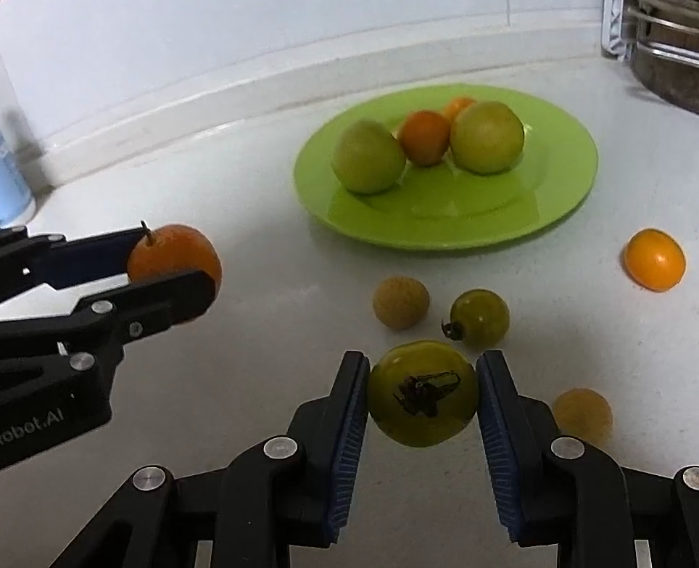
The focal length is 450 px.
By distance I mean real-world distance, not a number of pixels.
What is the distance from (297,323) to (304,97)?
0.296m

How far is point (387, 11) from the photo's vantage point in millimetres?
399

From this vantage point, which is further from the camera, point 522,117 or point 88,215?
point 88,215

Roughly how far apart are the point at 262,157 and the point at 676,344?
35.0 cm

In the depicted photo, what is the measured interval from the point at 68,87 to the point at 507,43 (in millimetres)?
504

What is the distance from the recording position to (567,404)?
155mm

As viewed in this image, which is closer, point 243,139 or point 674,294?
point 674,294

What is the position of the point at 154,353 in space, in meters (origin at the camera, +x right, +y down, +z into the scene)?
(-0.118, 0.043, 0.248)

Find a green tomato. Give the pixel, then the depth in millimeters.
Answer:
(423, 393), 106 millimeters

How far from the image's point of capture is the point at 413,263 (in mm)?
255

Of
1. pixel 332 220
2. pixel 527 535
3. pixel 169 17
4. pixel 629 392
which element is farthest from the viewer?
pixel 169 17

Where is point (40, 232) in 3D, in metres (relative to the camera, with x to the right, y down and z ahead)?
(-0.337, -0.044, 0.395)

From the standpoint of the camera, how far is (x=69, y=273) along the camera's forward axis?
15.8cm

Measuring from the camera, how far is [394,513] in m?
0.162

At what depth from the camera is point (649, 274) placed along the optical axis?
7.54 inches

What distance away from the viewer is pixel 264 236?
30.3 cm

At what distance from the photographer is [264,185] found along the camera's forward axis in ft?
1.149

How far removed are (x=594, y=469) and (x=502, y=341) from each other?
0.466ft
